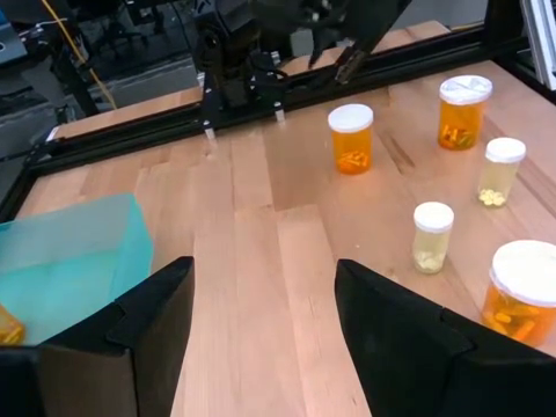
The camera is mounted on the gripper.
To bring the camera into contact with one of the small medicine bottle at (x=467, y=88) or the white cap at (x=539, y=273), which needs less travel? Return JSON.
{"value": "the white cap"}

Suppose the photo fades out column by column, beginning on the right. Is the white cap at (x=539, y=273) gone before the middle of the picture? Return JSON.
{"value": "yes"}

Which side of the image centre has room free of the small medicine bottle at (x=467, y=88), left or right? Return JSON.
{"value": "left"}

When rendering a z-buffer whose values increase with distance from the camera, which has the larger value, the white cap at (x=539, y=273) or the small medicine bottle at (x=467, y=88)? Return JSON.
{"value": "the small medicine bottle"}

Suppose two grippers wait at opposite side edges of the image. Which one, left or right, has the shorter reach to the small medicine bottle at (x=467, y=88)? Return JSON.
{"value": "right"}

